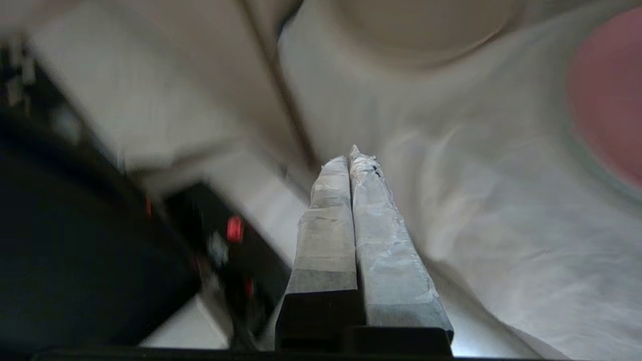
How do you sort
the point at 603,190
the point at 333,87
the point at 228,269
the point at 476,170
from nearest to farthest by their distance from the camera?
the point at 603,190 → the point at 476,170 → the point at 333,87 → the point at 228,269

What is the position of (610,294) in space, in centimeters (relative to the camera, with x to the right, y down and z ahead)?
(24.9, 9.7, 27.7)

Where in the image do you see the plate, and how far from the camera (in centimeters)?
(427, 25), 33.3 centimeters

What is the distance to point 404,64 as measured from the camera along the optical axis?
12.84 inches

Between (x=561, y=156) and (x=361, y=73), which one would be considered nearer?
(x=561, y=156)

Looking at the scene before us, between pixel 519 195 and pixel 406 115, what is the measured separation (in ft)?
0.425

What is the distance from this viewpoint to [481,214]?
13.35 inches

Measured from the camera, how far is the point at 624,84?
27.2cm

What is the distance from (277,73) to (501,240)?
0.366 m

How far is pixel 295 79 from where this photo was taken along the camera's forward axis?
0.444 metres

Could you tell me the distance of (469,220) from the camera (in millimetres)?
359

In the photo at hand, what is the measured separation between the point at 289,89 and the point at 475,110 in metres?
0.274

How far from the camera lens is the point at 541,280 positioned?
33.1cm

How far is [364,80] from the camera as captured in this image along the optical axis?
0.346 meters

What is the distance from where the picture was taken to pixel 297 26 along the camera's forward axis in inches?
15.08

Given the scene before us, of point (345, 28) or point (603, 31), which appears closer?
point (603, 31)

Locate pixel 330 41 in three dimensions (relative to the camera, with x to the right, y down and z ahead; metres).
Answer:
(0.008, -0.155, 0.353)

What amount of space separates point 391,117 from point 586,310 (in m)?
0.268
